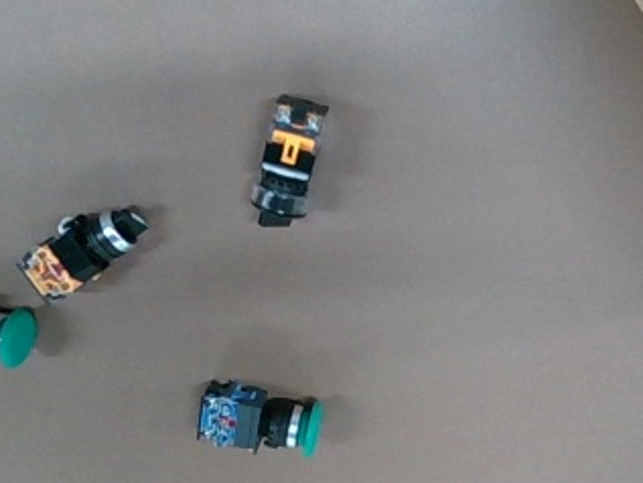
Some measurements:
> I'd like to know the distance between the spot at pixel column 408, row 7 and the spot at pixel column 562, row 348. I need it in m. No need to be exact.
about 0.24 m
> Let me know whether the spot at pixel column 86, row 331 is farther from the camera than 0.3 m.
yes
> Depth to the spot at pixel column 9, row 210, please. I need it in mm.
about 517 mm
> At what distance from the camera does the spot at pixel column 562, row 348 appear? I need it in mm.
about 509 mm
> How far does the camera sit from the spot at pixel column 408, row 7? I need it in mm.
about 460 mm
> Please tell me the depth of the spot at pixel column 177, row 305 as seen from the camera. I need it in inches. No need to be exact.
about 21 in
